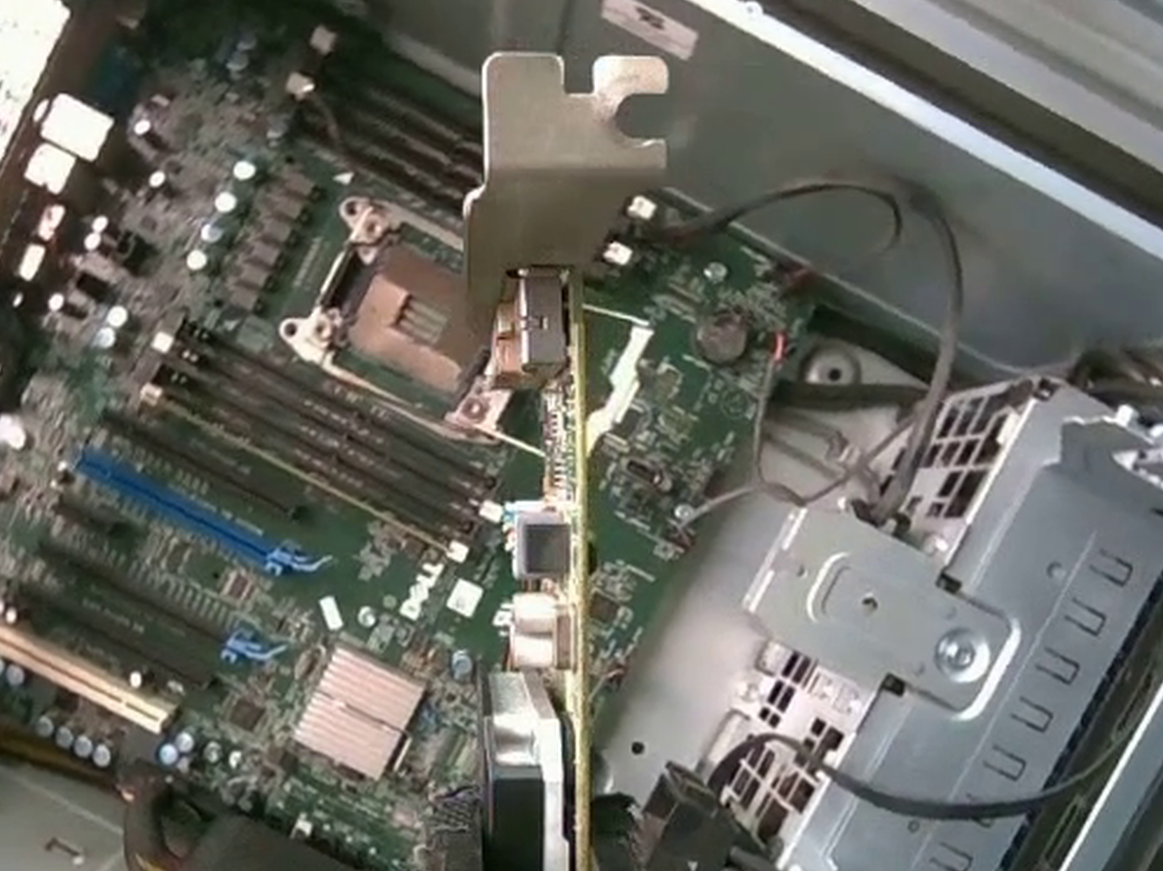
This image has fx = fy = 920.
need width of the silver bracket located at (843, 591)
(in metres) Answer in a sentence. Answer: Width-wise, the silver bracket located at (843, 591) comes in at 0.048m.
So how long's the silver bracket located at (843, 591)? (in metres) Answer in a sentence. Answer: Lengthwise, the silver bracket located at (843, 591) comes in at around 0.085m.
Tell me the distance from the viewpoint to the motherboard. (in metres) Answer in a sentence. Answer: The camera depth at the motherboard is 0.390m.
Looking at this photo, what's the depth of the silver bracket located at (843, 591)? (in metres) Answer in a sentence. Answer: From the look of it, the silver bracket located at (843, 591) is 0.312m from the camera.
